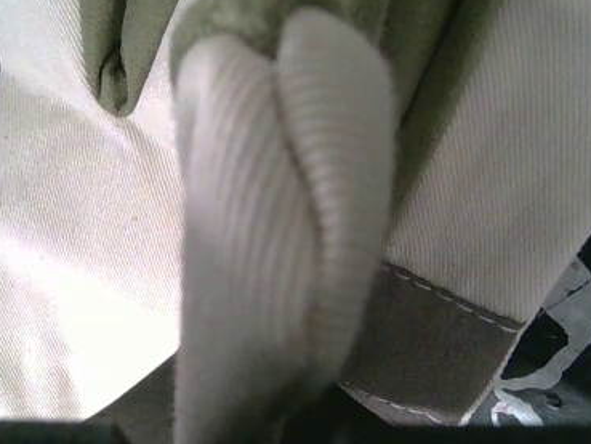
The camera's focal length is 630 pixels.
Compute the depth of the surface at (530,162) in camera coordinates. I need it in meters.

0.097 meters

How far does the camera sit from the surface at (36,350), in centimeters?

16.4 centimeters

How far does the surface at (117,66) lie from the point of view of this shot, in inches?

5.0 inches

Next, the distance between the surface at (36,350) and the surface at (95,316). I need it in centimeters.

2.4 centimeters

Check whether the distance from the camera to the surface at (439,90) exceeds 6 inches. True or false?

false

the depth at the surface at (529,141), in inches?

3.8 inches

